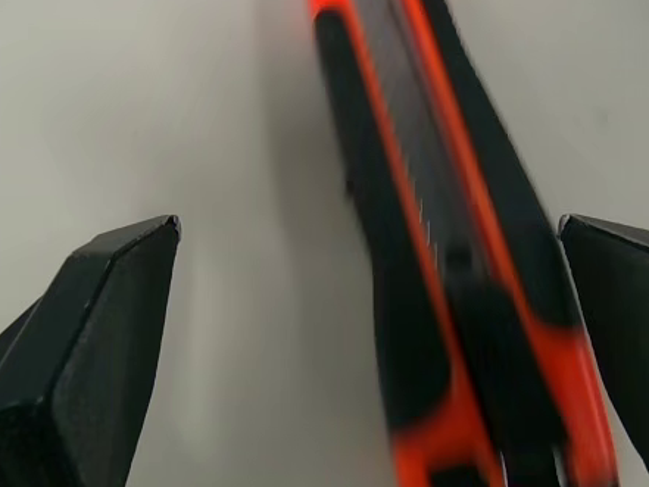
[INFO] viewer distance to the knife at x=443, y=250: 4 inches
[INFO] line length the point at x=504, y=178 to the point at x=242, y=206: 2 inches
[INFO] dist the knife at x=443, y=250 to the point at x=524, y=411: 1 inch
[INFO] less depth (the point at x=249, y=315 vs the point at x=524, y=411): the point at x=524, y=411
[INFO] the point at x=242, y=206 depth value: 5 inches
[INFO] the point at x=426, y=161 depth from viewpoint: 4 inches
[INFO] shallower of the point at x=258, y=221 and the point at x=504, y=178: the point at x=504, y=178
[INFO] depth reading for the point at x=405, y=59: 4 inches
